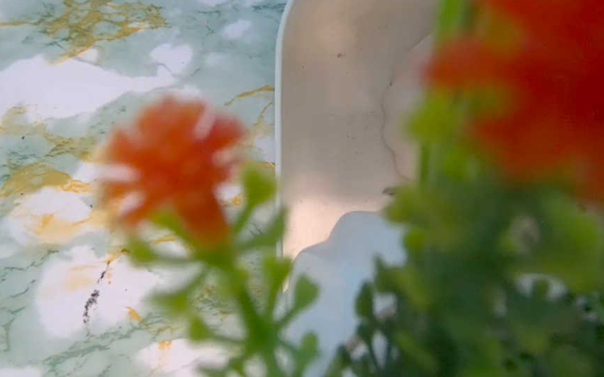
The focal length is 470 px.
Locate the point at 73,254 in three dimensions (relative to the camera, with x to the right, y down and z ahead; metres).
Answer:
(-0.116, 0.031, 0.241)

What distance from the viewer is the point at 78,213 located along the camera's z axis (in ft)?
0.79

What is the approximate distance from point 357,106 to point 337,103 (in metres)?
0.01

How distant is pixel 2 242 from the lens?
0.24 metres

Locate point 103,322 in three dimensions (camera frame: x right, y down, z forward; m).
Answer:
(-0.102, 0.065, 0.244)

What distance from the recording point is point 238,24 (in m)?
0.26

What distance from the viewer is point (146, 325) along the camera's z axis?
247 millimetres

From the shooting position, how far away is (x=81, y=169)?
0.24 meters

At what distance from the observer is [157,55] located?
248 millimetres

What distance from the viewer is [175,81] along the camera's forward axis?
0.25 m

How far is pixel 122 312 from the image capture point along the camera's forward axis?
24.5 centimetres

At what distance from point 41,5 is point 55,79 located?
0.04 metres

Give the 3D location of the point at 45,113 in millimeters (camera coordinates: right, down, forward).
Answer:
(-130, -36, 240)

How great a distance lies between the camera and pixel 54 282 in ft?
0.79
